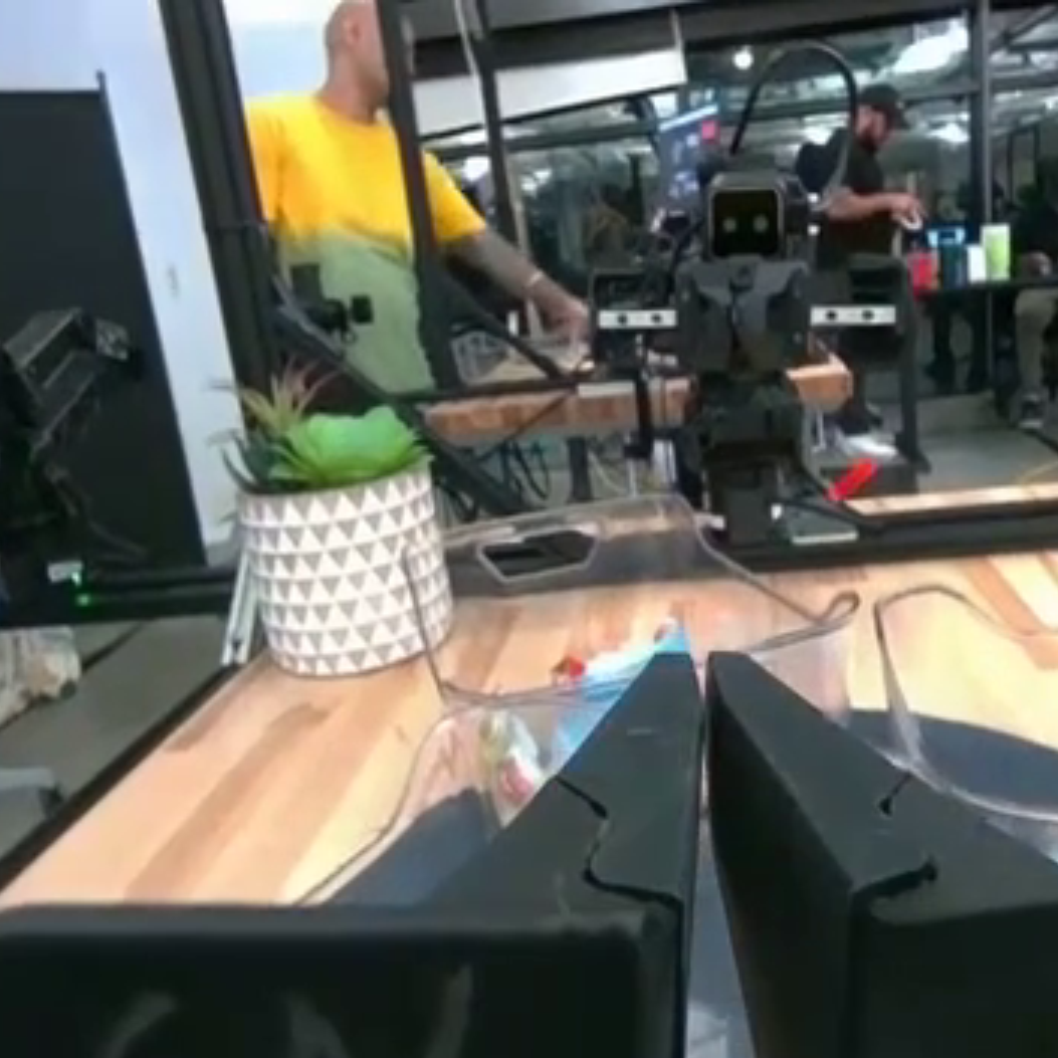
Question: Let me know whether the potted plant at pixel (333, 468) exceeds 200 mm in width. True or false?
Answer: False.

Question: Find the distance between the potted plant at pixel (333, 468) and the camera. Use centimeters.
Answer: About 62.8 cm.

